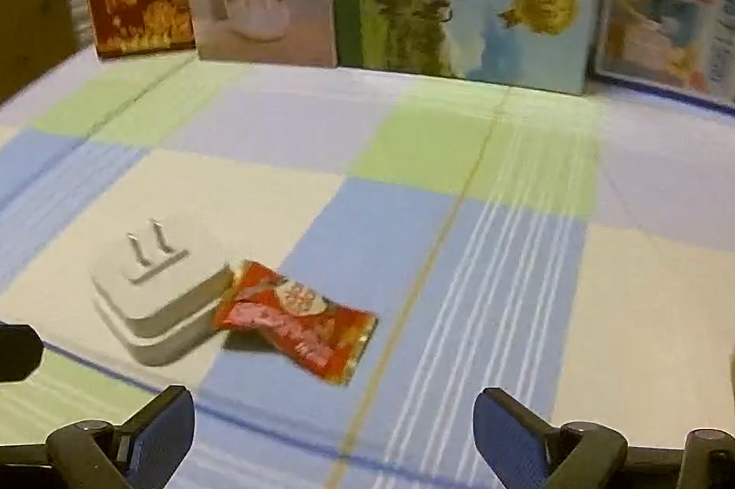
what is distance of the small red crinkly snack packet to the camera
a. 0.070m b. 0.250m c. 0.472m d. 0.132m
b
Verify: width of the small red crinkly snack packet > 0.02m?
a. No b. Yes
b
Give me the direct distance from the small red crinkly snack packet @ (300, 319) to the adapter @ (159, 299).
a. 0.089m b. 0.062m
b
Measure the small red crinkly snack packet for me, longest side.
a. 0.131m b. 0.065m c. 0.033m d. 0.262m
b
